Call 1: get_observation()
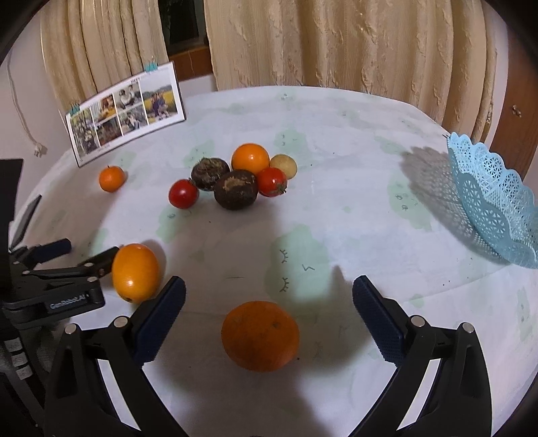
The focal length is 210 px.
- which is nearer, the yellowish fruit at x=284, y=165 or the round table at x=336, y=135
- The yellowish fruit.
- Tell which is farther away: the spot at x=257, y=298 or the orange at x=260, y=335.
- Farther: the spot at x=257, y=298
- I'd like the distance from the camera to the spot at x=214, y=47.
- The camera is 45.0 centimeters from the spot at x=214, y=47.
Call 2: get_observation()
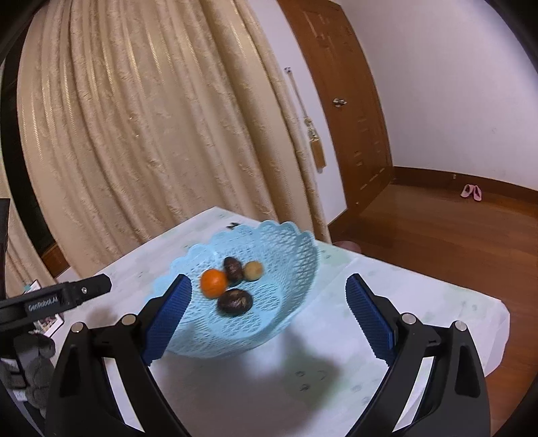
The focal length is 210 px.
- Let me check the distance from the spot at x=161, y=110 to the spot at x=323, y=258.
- Just about 81.4 centimeters.
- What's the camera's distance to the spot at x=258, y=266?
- Roughly 26.6 centimeters.
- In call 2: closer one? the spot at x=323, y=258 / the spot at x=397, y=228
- The spot at x=323, y=258 sits closer.
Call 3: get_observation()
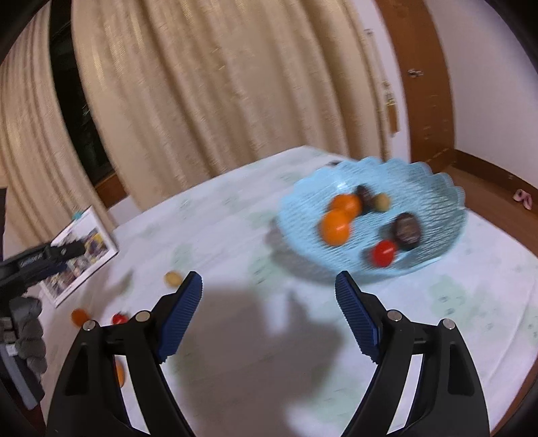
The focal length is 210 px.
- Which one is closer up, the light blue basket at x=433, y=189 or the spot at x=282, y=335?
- That's the spot at x=282, y=335.
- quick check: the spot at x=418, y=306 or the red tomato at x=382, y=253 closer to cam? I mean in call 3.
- The spot at x=418, y=306, by the look of it.
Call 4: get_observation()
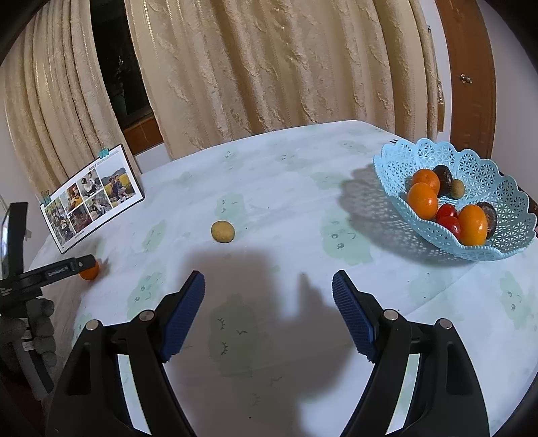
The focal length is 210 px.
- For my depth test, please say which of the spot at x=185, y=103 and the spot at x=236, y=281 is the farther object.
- Looks like the spot at x=185, y=103.
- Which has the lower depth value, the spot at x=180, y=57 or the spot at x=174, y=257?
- The spot at x=174, y=257 is closest.
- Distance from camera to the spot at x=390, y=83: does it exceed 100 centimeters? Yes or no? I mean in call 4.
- no
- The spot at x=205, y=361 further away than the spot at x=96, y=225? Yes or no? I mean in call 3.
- no
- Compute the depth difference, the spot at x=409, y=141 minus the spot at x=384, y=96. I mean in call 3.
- 40.5 centimeters.
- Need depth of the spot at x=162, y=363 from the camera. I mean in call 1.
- 9.6 centimeters or so.
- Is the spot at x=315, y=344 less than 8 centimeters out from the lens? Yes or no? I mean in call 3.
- no
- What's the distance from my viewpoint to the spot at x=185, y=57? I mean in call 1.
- Roughly 53.5 centimeters from the viewpoint.
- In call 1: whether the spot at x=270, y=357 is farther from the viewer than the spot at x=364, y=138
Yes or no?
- no
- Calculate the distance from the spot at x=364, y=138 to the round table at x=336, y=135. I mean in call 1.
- ~4.2 centimeters
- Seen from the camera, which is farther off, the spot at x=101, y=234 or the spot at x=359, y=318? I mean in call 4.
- The spot at x=101, y=234 sits farther back.
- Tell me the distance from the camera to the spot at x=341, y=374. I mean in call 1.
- About 8.7 centimeters.
